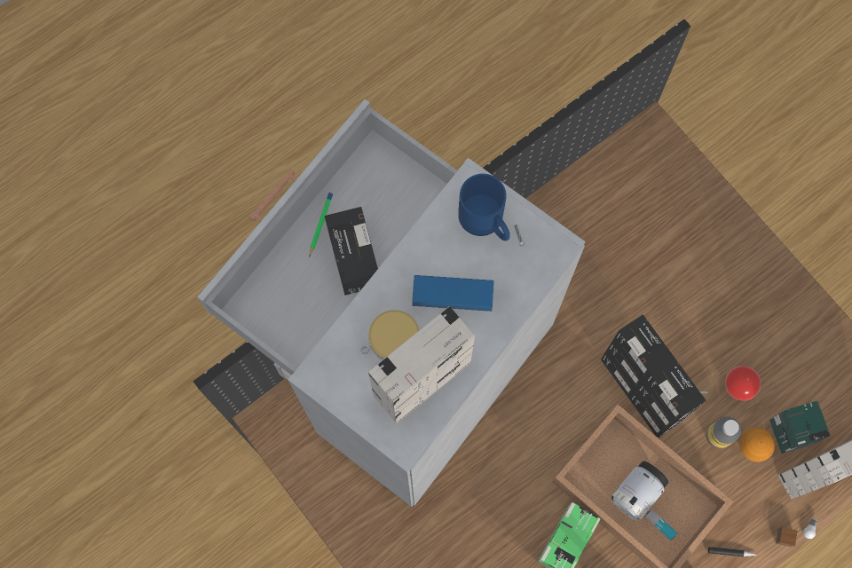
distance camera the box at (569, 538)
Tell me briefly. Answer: About 2.55 m.
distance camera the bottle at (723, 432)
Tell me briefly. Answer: About 2.58 m.
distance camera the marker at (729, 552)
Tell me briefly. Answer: About 2.60 m.
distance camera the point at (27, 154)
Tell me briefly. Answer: About 3.86 m.
